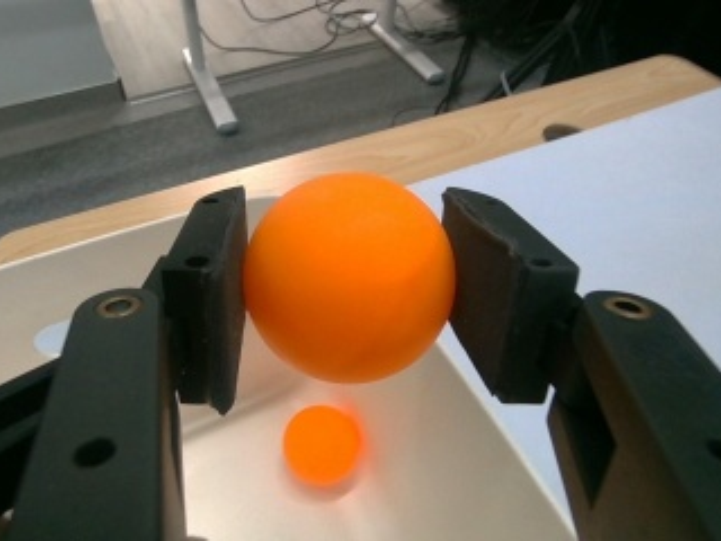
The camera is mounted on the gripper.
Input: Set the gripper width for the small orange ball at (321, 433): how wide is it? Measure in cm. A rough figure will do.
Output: 4
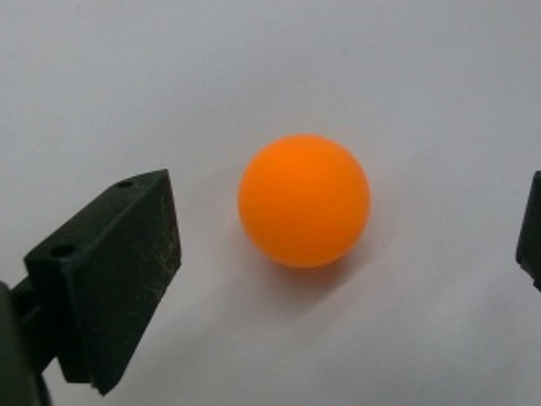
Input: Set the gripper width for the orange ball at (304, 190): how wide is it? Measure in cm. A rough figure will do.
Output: 4
